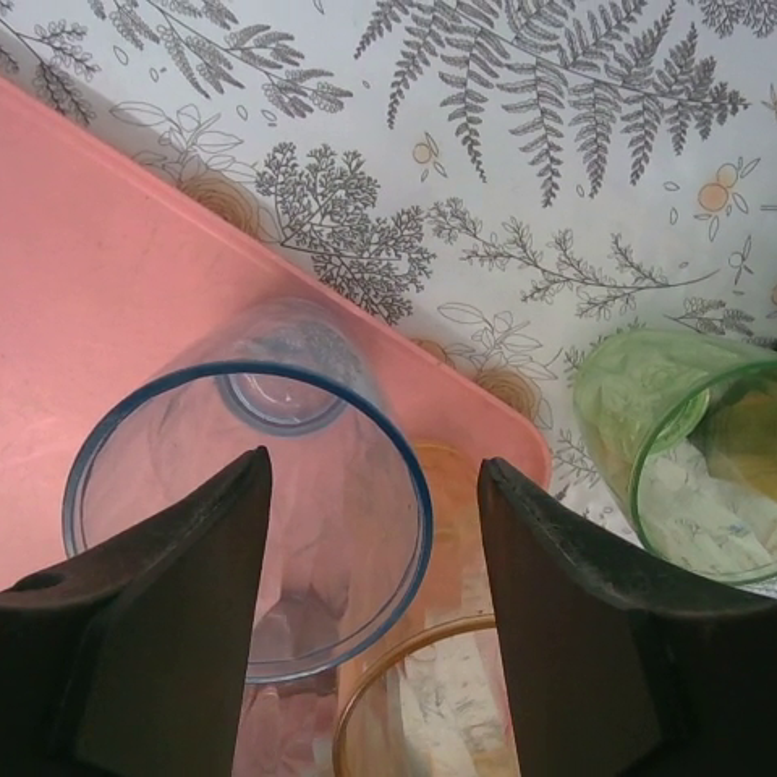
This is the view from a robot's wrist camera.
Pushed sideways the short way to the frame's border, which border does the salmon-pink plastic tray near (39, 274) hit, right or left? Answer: Left.
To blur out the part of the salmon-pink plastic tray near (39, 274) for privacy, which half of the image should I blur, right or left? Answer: Left.
